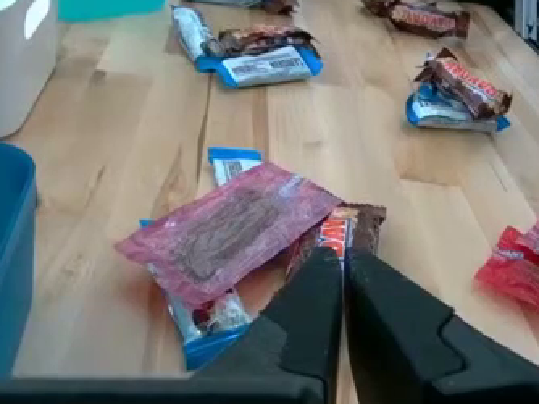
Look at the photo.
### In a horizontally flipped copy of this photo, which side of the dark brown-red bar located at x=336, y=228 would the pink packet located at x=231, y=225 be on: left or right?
right

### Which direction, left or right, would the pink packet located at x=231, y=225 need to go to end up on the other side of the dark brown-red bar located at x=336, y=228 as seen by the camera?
right

